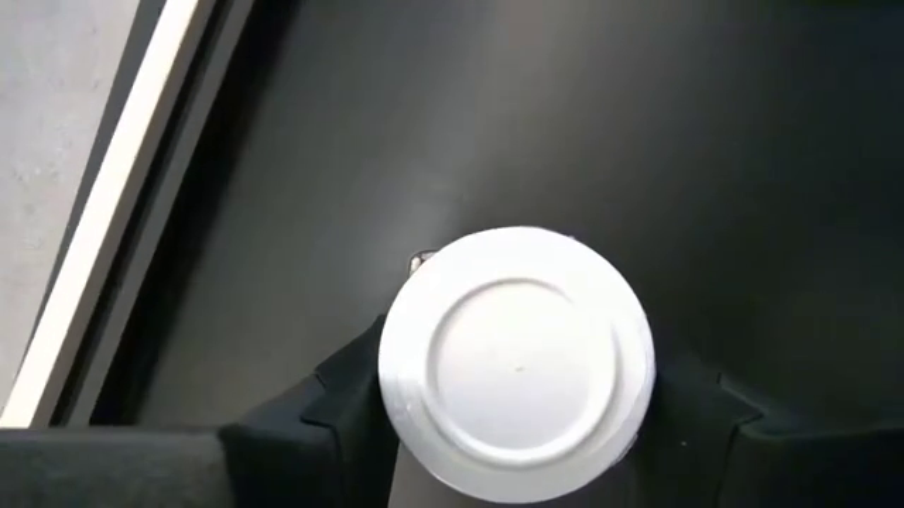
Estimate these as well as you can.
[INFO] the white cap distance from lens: 0.07 m
